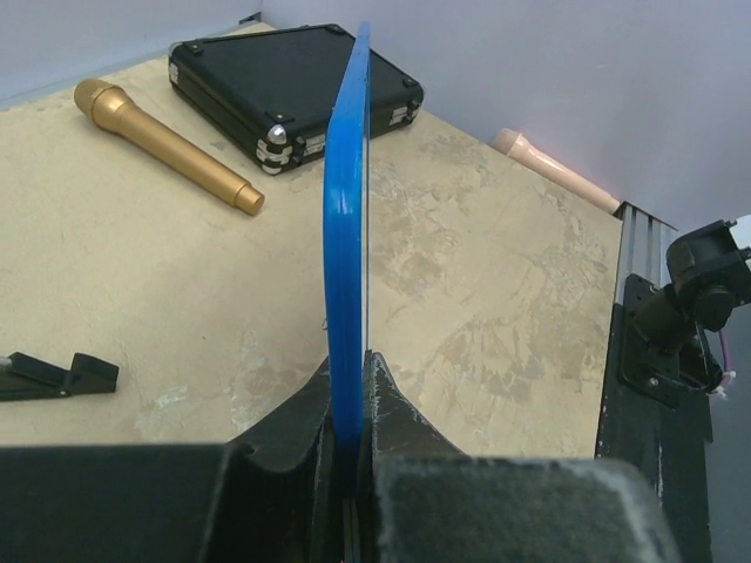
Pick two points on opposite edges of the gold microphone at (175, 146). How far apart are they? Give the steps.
Real size ≈ 23.4 cm
Edge pixels: (76, 87), (263, 199)
Apparent size = √((263 - 76)² + (199 - 87)²) = 218 px
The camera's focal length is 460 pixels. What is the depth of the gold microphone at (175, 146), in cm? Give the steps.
Depth = focal length × real size / apparent size = 460 × 23.4 / 218 = 49.4 cm
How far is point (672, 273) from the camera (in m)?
0.499
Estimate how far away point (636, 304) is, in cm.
59.0
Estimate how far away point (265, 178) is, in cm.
53.9
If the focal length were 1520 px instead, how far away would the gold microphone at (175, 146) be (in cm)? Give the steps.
Depth = focal length × real size / apparent size = 1520 × 23.4 / 218 = 163.2 cm
